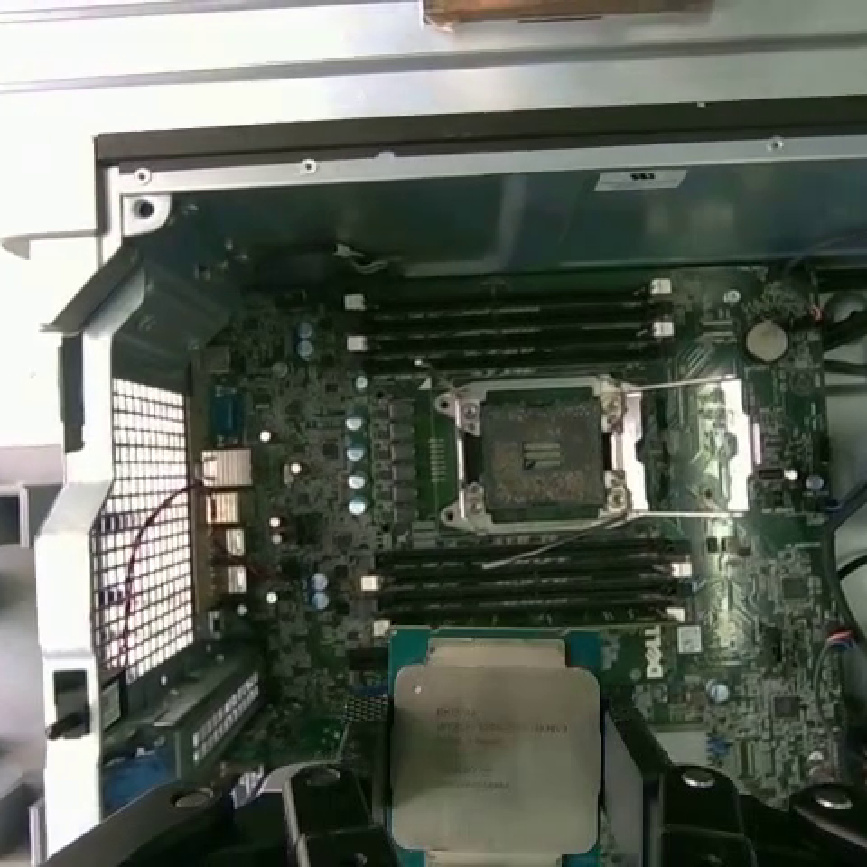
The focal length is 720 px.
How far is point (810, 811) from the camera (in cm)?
10.4
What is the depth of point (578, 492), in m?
0.353
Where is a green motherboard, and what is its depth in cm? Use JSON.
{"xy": [589, 452], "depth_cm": 35.3}
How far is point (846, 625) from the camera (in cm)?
34.6
